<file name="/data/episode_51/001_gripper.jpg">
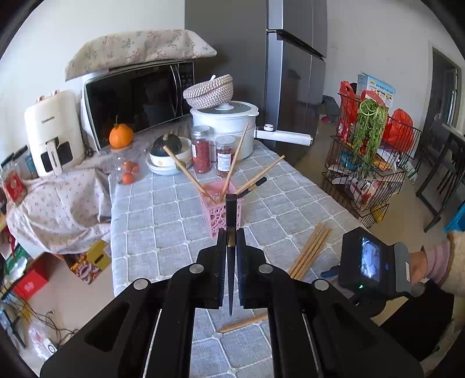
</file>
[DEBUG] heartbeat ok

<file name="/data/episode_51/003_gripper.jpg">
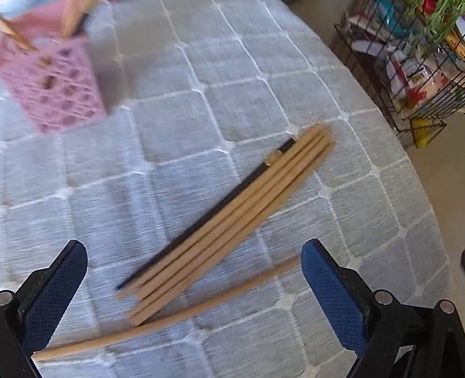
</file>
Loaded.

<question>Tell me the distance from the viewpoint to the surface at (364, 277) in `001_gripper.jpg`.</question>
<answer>The surface at (364, 277) in `001_gripper.jpg` is at a depth of 0.145 m.</answer>
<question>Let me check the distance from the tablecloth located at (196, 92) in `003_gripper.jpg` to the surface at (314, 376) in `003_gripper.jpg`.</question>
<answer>The distance separating the tablecloth located at (196, 92) in `003_gripper.jpg` and the surface at (314, 376) in `003_gripper.jpg` is roughly 0.287 m.</answer>
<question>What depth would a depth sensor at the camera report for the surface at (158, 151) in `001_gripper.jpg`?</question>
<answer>Relative to the camera, the surface at (158, 151) in `001_gripper.jpg` sits at a depth of 0.536 m.</answer>
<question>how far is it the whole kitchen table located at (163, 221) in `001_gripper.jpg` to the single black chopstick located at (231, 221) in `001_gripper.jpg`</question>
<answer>The real-world distance between the whole kitchen table located at (163, 221) in `001_gripper.jpg` and the single black chopstick located at (231, 221) in `001_gripper.jpg` is approximately 0.350 m.</answer>
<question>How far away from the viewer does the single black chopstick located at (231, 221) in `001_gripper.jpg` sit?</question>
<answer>The single black chopstick located at (231, 221) in `001_gripper.jpg` appears at a camera distance of 0.121 m.</answer>
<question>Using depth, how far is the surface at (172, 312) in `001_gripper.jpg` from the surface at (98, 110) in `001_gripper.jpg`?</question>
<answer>distance from the surface at (172, 312) in `001_gripper.jpg` to the surface at (98, 110) in `001_gripper.jpg` is roughly 0.634 m</answer>
